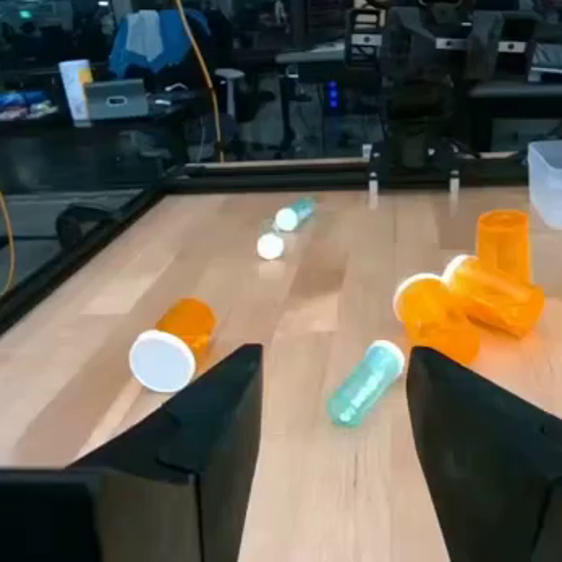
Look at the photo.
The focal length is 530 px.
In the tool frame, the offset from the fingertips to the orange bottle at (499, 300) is 5.7 inches right, 3.6 inches down and 10.3 inches forward.
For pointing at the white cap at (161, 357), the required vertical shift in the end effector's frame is down.
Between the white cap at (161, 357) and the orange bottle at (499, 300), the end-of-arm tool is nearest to the white cap.
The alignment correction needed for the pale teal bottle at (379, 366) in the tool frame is 1.8 inches right and 4.4 inches down.
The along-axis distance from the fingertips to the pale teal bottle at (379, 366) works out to 7.9 inches.
